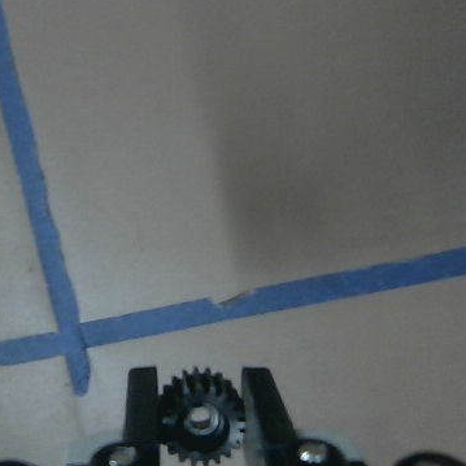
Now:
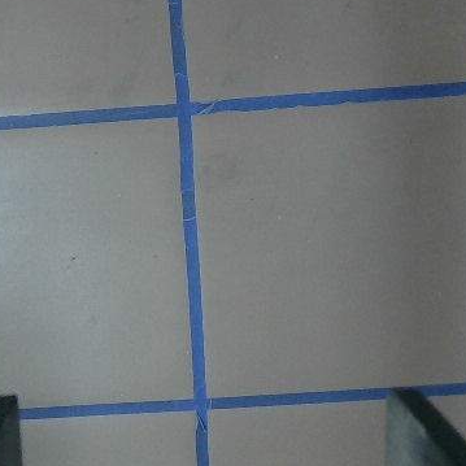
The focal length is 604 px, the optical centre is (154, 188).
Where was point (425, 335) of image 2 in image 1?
out of view
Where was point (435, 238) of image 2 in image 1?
out of view
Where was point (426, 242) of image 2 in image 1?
out of view
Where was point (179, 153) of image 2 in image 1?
out of view
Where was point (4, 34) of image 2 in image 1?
[347, 97]
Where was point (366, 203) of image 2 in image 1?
out of view
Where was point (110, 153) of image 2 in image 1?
out of view
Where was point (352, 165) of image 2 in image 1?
out of view
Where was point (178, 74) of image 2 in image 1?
out of view
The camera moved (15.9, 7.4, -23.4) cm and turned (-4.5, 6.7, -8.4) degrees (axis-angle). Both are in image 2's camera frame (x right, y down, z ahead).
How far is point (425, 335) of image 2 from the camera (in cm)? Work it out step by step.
Match in image 1: out of view, so can't triangulate
Depth by eye ≈ 48.2 cm
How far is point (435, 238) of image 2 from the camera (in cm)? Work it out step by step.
Match in image 1: out of view, so can't triangulate
Depth by eye ≈ 46.8 cm
